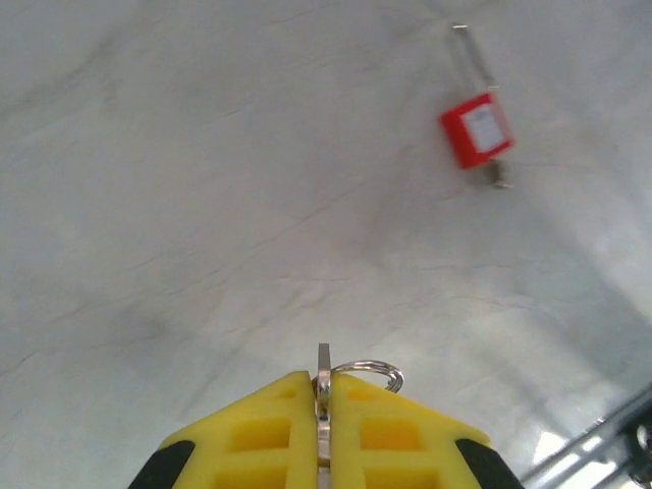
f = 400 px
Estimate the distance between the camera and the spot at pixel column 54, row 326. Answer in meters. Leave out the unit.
0.213
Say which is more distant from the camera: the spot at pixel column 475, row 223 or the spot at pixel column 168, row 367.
spot at pixel column 475, row 223
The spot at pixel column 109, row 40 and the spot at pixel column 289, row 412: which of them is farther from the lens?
spot at pixel column 109, row 40
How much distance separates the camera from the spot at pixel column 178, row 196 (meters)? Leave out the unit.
0.237
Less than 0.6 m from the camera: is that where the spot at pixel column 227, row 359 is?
Yes.
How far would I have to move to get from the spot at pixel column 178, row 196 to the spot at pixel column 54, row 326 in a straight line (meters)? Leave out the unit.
0.097
